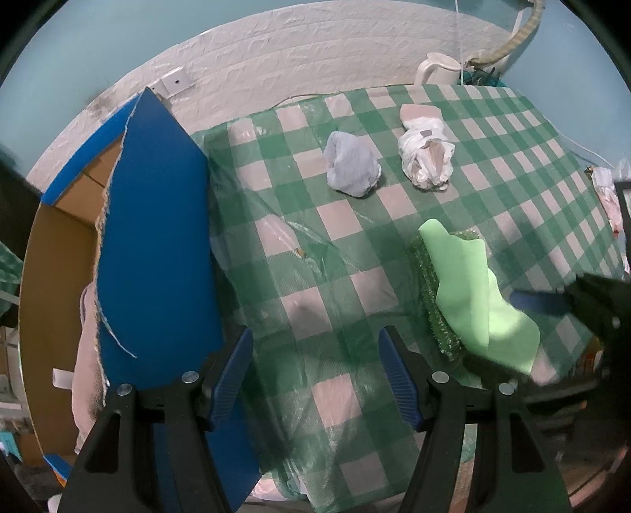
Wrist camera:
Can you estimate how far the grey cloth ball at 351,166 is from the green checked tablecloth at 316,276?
9.1 centimeters.
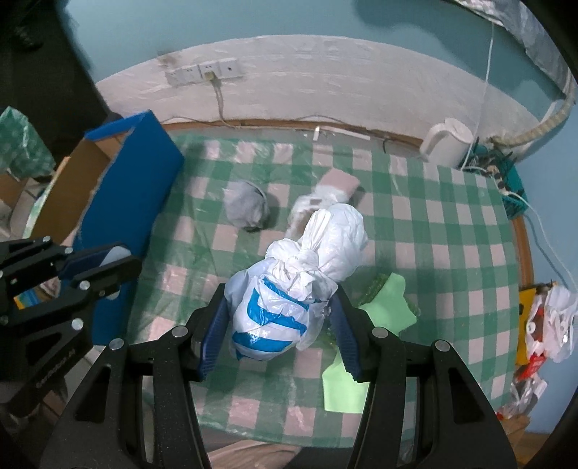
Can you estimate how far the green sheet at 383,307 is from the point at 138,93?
121.2 centimeters.
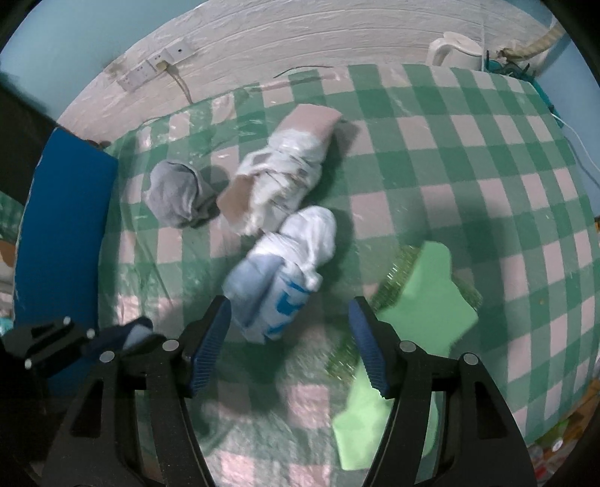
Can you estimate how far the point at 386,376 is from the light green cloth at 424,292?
8.2 centimeters.
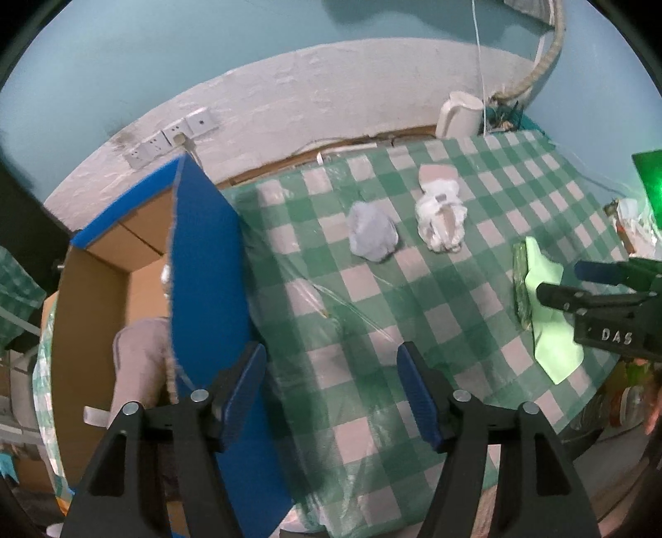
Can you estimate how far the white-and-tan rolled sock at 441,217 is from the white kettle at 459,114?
64.5 centimeters.
